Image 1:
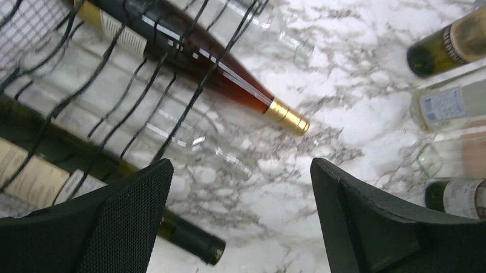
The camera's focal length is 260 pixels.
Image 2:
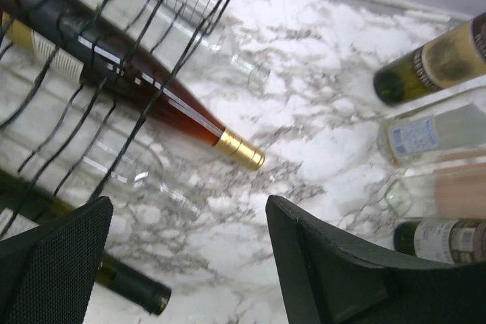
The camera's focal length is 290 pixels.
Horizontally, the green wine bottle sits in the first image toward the right.
